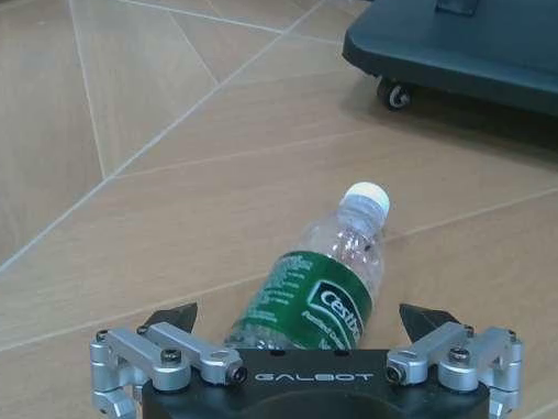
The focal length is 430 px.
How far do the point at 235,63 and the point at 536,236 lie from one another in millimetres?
392

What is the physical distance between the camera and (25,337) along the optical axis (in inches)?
9.56

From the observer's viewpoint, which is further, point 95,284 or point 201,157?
point 201,157

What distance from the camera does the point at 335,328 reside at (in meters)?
0.195

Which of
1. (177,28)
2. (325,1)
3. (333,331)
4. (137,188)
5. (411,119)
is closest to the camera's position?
(333,331)

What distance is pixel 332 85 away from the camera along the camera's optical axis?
1.688 feet

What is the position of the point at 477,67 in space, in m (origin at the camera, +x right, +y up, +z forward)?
(0.169, 0.121, 0.367)

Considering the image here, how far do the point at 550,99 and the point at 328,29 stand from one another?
391mm

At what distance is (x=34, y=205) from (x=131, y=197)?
0.235ft

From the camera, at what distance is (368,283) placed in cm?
22.8

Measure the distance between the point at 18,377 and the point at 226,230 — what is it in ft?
0.509

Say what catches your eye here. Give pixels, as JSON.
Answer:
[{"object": "clear plastic bottle", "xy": [315, 293]}]

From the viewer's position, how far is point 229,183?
36.2 centimetres

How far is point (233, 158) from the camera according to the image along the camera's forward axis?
1.276 ft

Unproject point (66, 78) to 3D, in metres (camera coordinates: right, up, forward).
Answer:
(-0.243, 0.150, 0.490)

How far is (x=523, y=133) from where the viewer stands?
452 millimetres

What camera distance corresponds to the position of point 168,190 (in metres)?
0.349

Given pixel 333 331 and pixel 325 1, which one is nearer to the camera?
pixel 333 331
